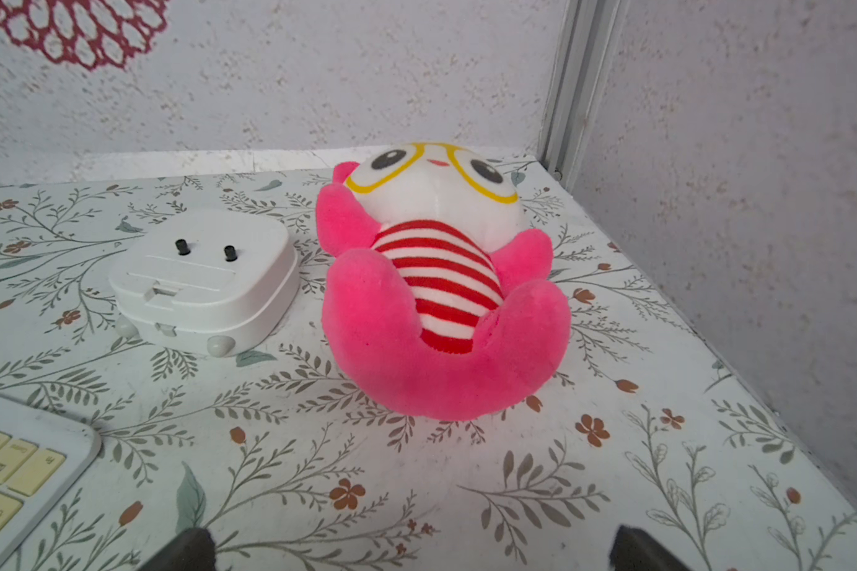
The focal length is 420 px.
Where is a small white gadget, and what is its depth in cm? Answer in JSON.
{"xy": [206, 280], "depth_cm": 23.2}
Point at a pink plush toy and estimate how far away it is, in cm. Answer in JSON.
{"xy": [446, 311], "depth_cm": 18.6}
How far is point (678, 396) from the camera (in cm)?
23.3
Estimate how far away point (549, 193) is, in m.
0.41
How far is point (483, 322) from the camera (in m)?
0.19
